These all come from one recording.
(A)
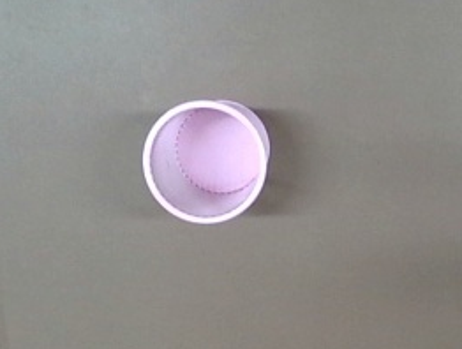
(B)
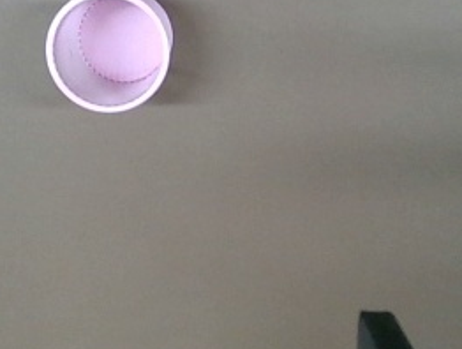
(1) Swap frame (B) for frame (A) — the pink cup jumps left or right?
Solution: right
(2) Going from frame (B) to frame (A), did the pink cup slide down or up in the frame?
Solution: down
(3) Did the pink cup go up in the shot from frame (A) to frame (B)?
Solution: yes
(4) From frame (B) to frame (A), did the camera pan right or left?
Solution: left
